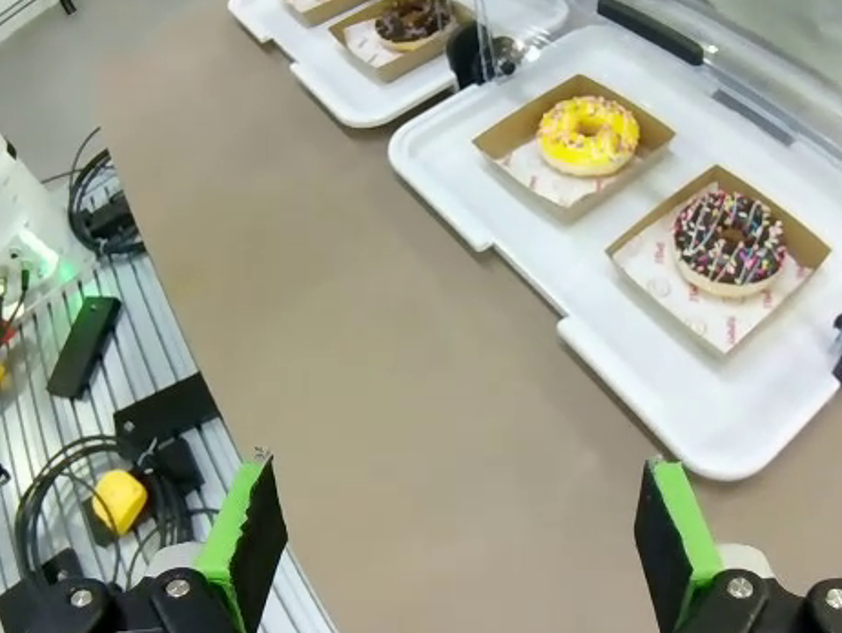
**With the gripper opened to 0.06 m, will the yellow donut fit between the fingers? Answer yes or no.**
no

